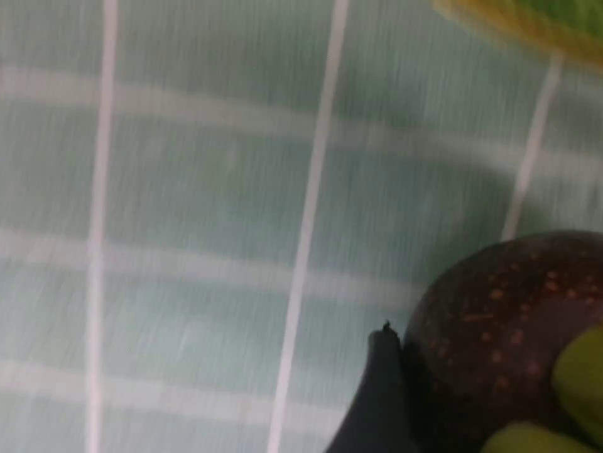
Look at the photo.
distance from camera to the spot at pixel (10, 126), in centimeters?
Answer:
13.7 cm
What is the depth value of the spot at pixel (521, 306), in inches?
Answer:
3.5 in
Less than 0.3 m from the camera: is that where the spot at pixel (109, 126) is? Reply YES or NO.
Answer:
YES
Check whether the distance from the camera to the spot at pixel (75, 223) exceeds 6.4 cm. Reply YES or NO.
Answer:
YES
